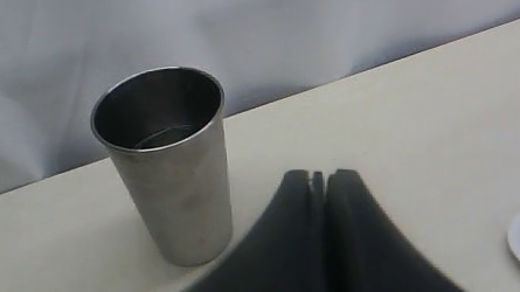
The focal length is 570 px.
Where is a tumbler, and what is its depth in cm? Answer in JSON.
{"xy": [170, 161], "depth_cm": 38.0}
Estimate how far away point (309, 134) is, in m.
0.585
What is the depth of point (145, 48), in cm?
53.3
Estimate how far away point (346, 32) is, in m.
0.630
